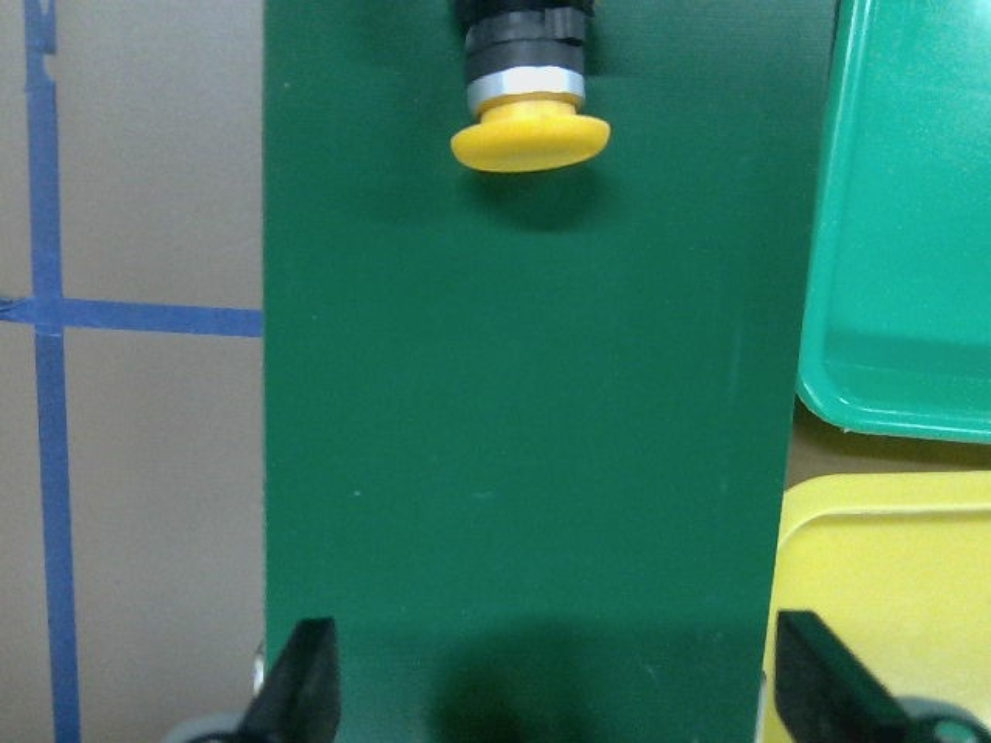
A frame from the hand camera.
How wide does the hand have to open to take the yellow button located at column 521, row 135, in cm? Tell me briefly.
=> Just about 1.7 cm.
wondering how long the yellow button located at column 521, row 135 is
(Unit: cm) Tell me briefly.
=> around 3.8 cm
